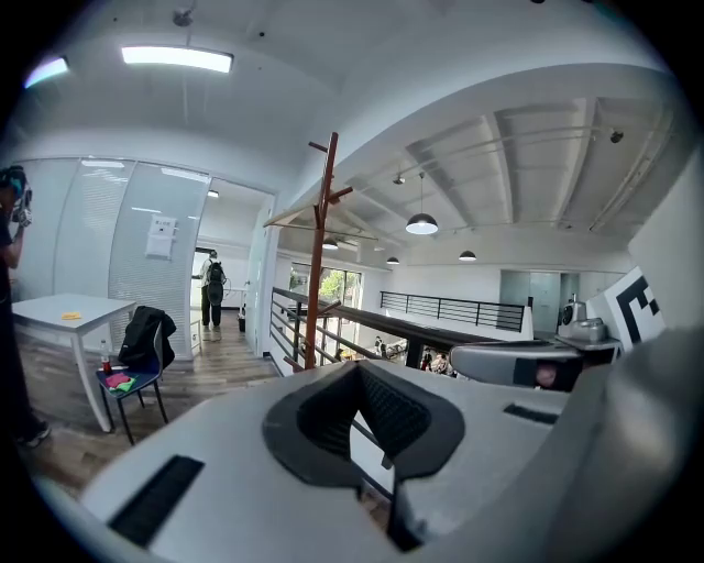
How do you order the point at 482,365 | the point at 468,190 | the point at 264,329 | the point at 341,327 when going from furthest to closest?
the point at 341,327 > the point at 468,190 > the point at 264,329 > the point at 482,365

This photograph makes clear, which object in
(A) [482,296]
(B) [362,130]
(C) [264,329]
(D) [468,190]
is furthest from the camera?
(A) [482,296]

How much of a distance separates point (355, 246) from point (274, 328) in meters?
3.802

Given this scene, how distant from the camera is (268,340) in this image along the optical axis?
2.179 m

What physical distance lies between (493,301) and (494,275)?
2.724ft

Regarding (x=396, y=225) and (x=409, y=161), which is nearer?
(x=409, y=161)

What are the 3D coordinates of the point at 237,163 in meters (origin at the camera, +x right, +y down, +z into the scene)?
(-1.580, -1.587, 1.708)

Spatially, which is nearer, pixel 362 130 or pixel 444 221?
pixel 362 130

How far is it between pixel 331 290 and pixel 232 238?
382.0 centimetres

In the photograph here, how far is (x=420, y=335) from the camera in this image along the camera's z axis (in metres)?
0.653

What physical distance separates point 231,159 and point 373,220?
413.2cm

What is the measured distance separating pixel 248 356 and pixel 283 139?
3343mm

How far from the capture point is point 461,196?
346.8cm

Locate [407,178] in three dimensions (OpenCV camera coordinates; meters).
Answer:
(1.116, -2.097, 3.043)

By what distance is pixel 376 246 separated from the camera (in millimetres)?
5904

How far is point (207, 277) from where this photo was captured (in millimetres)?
2648

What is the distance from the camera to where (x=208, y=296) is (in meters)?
2.590

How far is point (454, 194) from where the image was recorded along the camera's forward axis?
3.458 m

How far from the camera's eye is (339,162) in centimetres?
126.4

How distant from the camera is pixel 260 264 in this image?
86.66 inches

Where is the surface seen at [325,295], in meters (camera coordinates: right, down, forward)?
(-1.074, 0.583, 6.201)

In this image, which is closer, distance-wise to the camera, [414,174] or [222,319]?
[414,174]

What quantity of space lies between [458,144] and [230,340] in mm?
5234
